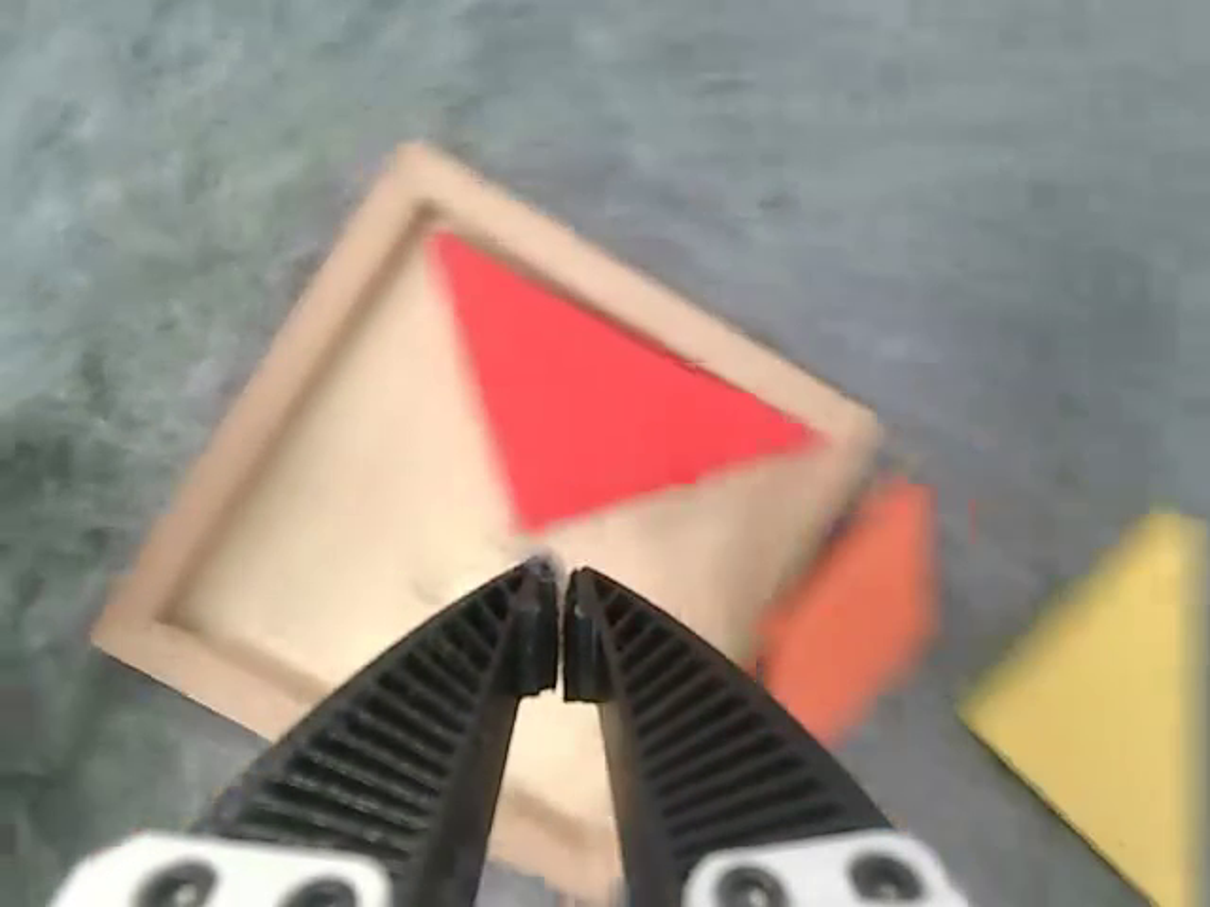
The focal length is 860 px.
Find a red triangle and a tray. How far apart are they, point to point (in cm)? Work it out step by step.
Red triangle: at (585, 407), depth ≈ 18.6 cm
Tray: at (286, 378), depth ≈ 18.4 cm
Offset across the image ≈ 6.4 cm
Depth offset = 18.6 - 18.4 = 0.2 cm
Total distance = √(offset across the image² + depth offset²) = √(6.4² + 0.2²) = 6.4 cm
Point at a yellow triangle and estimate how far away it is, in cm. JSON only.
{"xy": [1106, 698], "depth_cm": 19.8}
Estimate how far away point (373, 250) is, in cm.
18.6
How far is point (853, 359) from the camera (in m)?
0.199
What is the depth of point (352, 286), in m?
0.185
